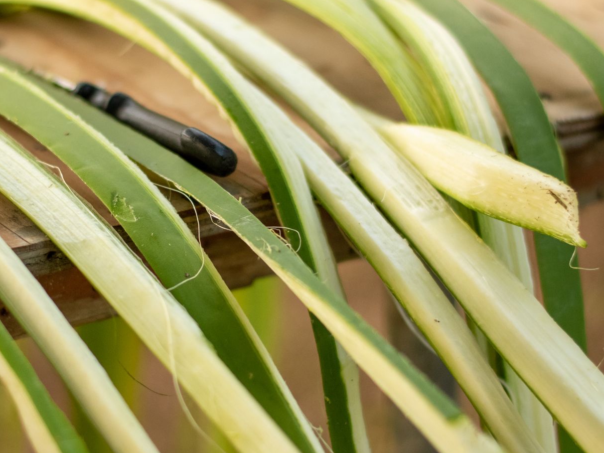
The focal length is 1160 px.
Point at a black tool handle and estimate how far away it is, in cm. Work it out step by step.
Location: (163, 130)
Opposite edges: (77, 86), (234, 166)
Size in the image = sqrt((234 - 77)**2 + (166 - 86)**2) = 176 px
Real size ~ 11.5 cm
Depth = focal length * real size / size in the image = 1160 * 11.5 / 176 = 75.8 cm
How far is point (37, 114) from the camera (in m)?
0.734
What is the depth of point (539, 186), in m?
0.619
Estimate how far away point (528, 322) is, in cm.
63.7
